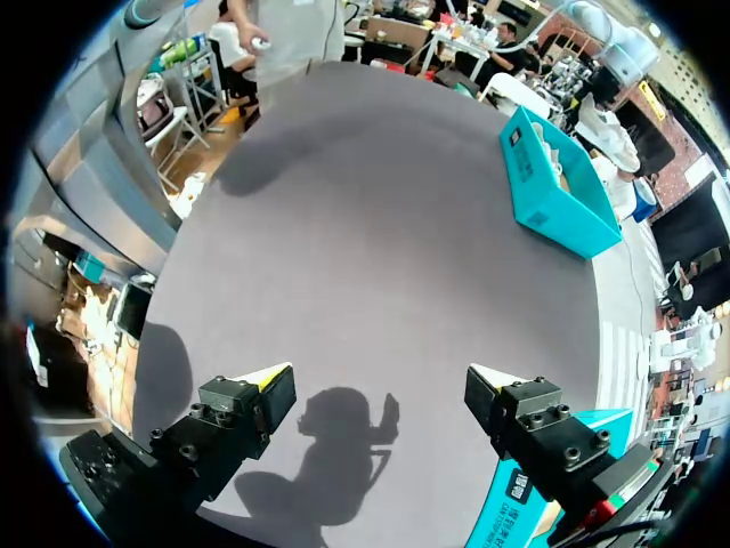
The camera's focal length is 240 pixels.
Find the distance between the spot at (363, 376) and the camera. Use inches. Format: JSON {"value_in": 12.2}
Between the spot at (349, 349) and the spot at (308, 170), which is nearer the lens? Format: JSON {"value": "spot at (349, 349)"}
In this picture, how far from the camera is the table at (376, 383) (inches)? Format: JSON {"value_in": 12.2}
